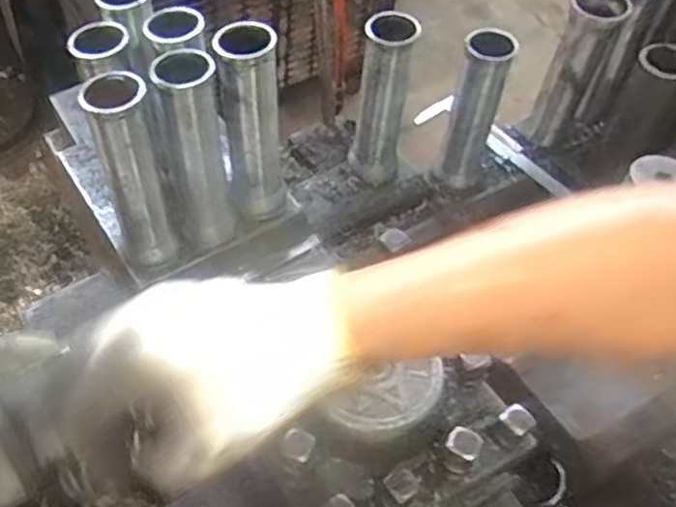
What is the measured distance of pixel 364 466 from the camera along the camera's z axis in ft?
1.355

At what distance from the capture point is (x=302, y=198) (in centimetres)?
77.4

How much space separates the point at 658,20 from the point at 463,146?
0.252 metres

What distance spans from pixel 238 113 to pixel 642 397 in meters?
0.381

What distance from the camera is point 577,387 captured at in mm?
530

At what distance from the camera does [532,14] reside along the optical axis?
246.6cm

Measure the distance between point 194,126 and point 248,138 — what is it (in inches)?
2.69

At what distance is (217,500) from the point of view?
1.981ft

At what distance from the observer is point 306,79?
1.815 meters

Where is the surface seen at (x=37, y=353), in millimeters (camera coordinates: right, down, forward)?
(-214, 71, 462)

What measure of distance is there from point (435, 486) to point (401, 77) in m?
0.416

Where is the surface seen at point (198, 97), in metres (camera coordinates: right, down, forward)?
(-0.114, -0.125, 0.539)

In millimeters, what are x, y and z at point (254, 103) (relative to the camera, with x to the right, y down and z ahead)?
(-75, -130, 588)

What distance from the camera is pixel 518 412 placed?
43.0 centimetres

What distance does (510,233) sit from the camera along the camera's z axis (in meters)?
0.331

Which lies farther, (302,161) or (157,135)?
(302,161)

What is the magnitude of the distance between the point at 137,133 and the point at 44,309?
24.6 cm

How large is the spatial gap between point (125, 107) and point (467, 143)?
0.406 meters

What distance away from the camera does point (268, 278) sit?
677 mm
